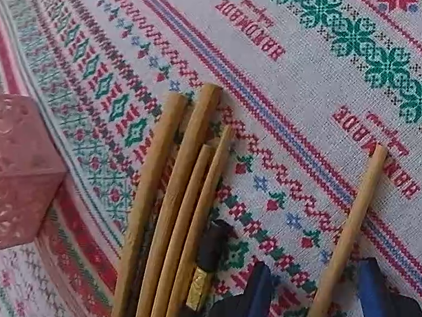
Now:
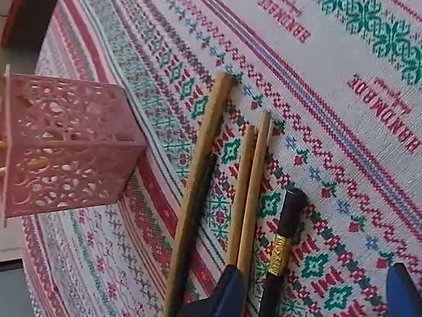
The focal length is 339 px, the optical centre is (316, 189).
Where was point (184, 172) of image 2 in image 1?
[118, 212]
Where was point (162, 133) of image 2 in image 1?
[86, 161]
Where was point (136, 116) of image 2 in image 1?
[52, 137]
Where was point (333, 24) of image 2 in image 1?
[315, 42]
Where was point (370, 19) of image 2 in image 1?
[361, 41]
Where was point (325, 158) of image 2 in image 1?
[306, 203]
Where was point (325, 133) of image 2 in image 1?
[305, 174]
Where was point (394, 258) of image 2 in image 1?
hidden
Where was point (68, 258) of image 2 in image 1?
out of view
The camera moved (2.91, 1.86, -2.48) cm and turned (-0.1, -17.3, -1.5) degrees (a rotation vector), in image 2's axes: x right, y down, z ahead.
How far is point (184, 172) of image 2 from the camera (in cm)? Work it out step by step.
Same point in image 1: (118, 212)
Lens distortion: too large to triangulate
Estimated depth ≈ 19.1 cm
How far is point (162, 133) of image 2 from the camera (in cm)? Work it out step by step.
Same point in image 1: (86, 161)
Lens distortion: too large to triangulate
Estimated depth ≈ 20.2 cm
